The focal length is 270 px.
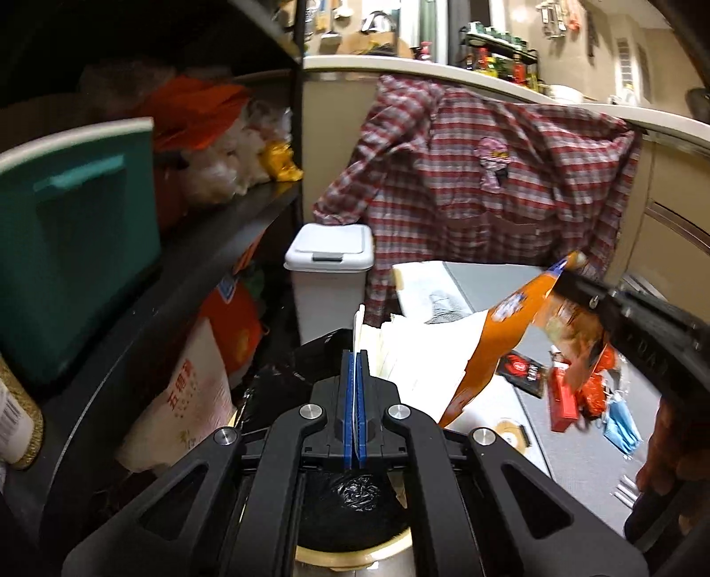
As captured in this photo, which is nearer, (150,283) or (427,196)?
(150,283)

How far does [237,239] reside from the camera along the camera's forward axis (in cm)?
34.8

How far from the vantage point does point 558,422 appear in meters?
0.242

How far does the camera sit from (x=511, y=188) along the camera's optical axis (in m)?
0.598

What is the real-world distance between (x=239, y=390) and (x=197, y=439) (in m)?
0.247

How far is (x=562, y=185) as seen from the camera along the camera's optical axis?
1.588ft

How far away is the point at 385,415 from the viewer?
0.077 metres

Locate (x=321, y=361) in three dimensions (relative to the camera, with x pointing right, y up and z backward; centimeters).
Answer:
(-3.8, -8.1, -29.6)

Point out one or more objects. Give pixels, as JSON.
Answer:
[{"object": "black-lined bin", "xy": [355, 506]}]

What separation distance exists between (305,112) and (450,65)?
0.955 meters

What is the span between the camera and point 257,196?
0.525m

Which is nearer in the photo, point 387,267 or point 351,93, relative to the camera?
point 351,93

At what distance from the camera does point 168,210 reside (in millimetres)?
340

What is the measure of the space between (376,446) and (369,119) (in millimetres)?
731

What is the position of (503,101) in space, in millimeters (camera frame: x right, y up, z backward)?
(425, 541, -562)

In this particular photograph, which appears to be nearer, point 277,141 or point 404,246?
point 277,141

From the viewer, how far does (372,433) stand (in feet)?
0.235
